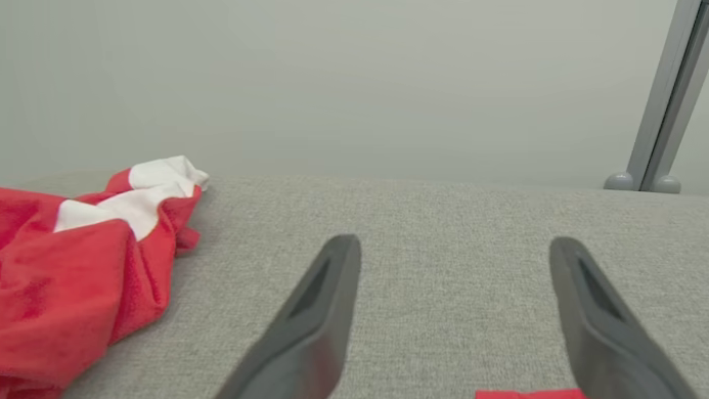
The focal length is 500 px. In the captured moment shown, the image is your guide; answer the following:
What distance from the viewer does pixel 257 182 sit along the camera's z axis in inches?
16.09

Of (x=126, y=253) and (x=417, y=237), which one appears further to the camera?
(x=417, y=237)

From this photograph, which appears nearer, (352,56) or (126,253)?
(126,253)

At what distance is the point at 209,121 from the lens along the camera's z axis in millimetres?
716

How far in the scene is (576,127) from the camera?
0.623 metres

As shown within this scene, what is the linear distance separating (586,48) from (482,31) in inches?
5.13

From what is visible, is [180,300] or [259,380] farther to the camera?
[180,300]

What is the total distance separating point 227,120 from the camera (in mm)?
711

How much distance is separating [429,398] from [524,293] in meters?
0.086

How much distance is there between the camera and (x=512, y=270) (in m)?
0.280

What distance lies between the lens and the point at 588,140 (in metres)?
0.629

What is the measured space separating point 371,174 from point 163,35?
30.1cm

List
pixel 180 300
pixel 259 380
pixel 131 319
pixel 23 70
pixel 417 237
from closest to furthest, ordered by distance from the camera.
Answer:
pixel 259 380
pixel 131 319
pixel 180 300
pixel 417 237
pixel 23 70

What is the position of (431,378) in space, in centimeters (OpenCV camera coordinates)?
(3.4, 8.0, 21.8)

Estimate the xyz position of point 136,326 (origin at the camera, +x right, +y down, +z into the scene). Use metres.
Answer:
(-0.098, 0.059, 0.255)

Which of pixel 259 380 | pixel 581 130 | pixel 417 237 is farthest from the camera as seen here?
pixel 581 130

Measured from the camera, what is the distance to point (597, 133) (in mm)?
622

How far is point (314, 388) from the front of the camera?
0.265 feet

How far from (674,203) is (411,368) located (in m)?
0.274

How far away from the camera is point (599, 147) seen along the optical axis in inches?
24.83

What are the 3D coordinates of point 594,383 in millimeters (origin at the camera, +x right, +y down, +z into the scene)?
(37, 29, 72)

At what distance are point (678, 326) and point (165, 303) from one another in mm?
257

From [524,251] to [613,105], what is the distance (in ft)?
1.341
